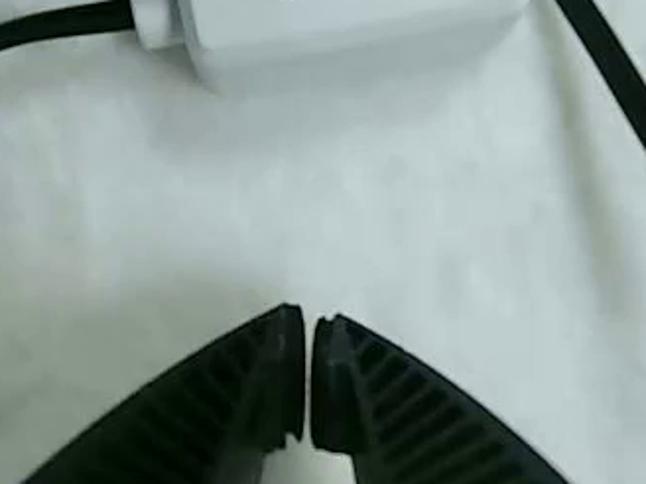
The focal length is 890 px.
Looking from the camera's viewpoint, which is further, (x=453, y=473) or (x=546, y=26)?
(x=546, y=26)

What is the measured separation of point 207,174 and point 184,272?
0.020m

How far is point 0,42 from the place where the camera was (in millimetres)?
169

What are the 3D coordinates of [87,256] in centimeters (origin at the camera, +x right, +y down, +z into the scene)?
(-4.5, 0.3, 17.4)

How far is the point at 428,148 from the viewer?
0.172 meters

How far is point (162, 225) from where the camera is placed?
17.3 cm

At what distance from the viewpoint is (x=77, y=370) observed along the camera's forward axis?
6.78 inches

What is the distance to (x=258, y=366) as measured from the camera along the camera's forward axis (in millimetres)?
120

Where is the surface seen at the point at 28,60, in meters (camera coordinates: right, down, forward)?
(-0.057, -0.036, 0.176)

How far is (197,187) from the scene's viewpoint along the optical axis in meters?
0.173

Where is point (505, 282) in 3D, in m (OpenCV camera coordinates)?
(0.035, 0.008, 0.170)

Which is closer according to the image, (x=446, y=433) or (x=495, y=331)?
(x=446, y=433)

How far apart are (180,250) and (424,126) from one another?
5.3 cm

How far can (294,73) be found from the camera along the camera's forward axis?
162mm

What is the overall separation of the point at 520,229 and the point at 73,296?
0.087m

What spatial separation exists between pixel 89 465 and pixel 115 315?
0.073 m

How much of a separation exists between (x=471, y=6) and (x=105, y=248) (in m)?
0.083

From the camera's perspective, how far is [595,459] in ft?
0.540

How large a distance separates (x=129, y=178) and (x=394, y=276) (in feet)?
0.181

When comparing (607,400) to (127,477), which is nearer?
(127,477)

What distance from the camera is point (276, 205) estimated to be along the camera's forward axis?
0.566ft
